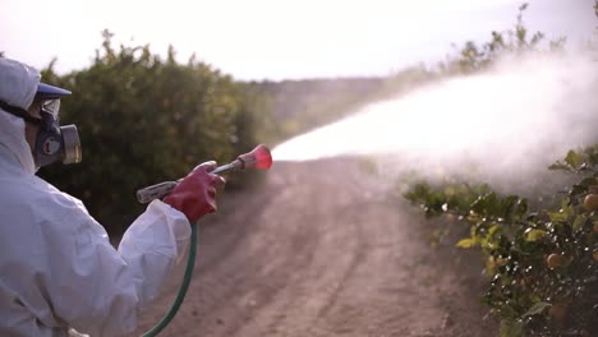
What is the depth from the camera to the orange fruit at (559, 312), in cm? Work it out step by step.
Edges: (559, 304), (559, 323)
Physical size parallel to the image plane ≈ 9.9 cm
Apparent size = 323 - 304 = 19 px
Focal length ≈ 690 px
Distance from the camera = focal length · physical size / apparent size = 690 · 9.9 / 19 = 359.5 cm
